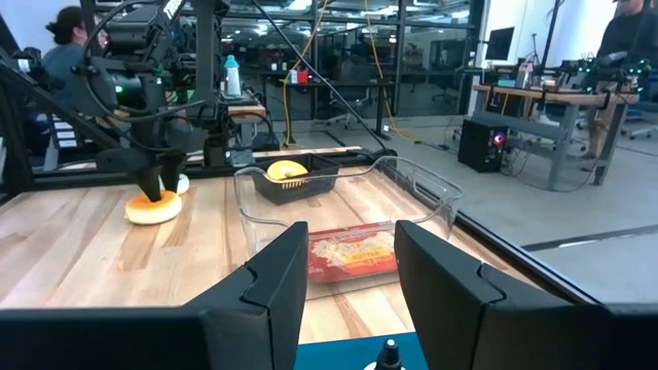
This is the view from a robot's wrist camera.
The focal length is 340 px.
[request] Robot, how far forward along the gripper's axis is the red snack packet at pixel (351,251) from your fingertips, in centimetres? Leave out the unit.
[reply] 26.1
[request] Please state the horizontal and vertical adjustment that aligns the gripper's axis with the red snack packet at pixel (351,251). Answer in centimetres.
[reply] 1.7 right / 16.7 down
